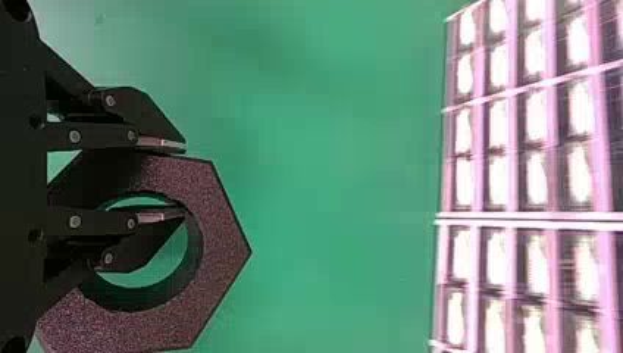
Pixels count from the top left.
I'm wondering how far point (368, 137) is from point (219, 19). I need it in centimetres. Answer: 20
Depth estimate for point (413, 261), please. I need it in centimetres. Answer: 41
In this picture, how far from the camera is point (348, 216)? I need it in centimetres. Answer: 36
